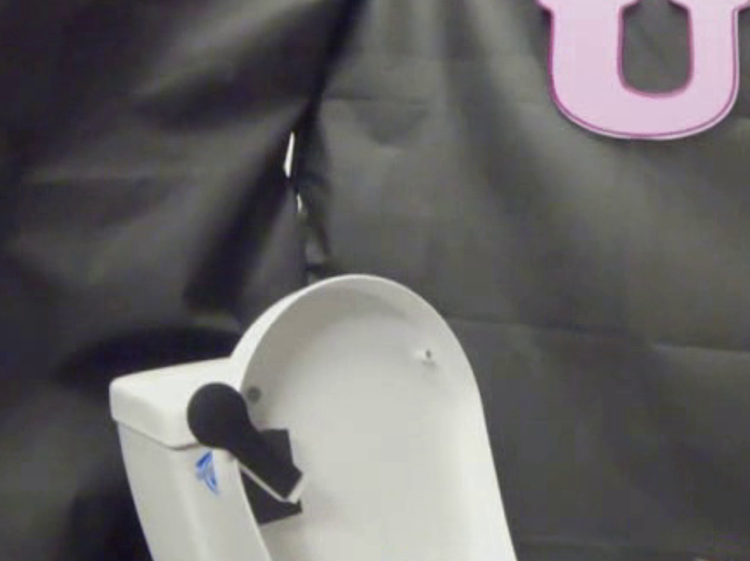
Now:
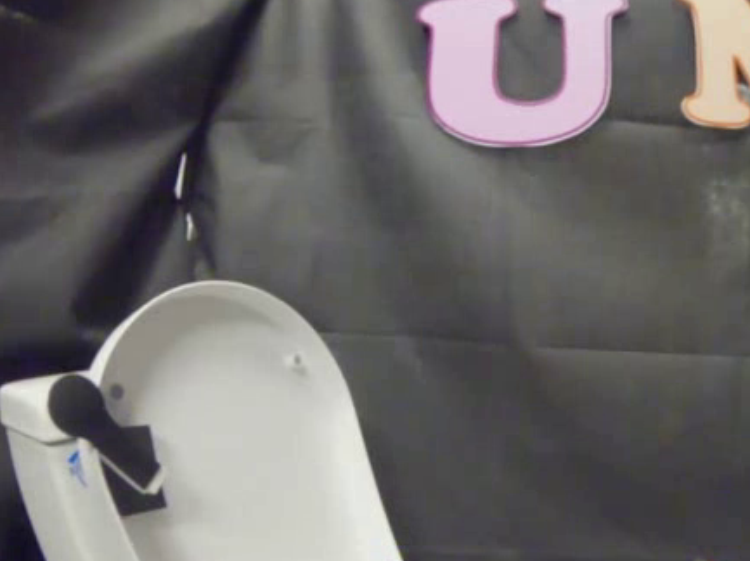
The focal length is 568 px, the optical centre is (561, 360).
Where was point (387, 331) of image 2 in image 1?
[504, 320]
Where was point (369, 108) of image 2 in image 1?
[487, 92]
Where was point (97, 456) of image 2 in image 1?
[236, 464]
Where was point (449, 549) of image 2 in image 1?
[551, 542]
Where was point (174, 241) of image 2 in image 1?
[285, 222]
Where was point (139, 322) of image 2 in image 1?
[278, 320]
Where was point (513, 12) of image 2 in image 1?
[636, 1]
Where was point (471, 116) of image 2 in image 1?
[596, 106]
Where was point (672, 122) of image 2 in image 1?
out of view
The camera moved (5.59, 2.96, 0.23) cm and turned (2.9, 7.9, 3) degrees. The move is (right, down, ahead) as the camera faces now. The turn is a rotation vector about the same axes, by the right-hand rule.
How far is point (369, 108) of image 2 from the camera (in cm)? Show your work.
In image 1: (487, 92)
Lens distortion: too large to triangulate
Depth by eye ~ 74.1 cm
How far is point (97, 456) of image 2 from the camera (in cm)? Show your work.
In image 1: (236, 464)
Lens distortion: too large to triangulate
Depth by eye ~ 26.8 cm
